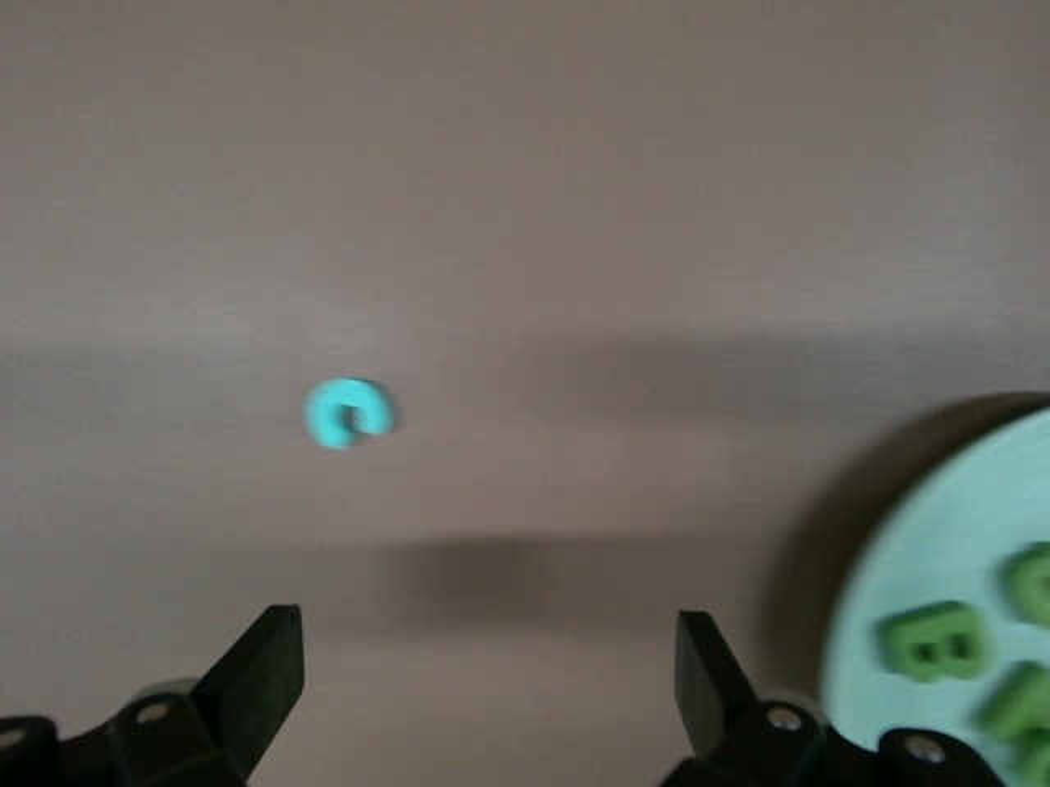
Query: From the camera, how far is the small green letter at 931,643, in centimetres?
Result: About 21.1 cm.
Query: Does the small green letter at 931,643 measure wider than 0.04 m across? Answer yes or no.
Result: No.
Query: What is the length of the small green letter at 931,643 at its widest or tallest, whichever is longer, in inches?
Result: About 1.3 in.
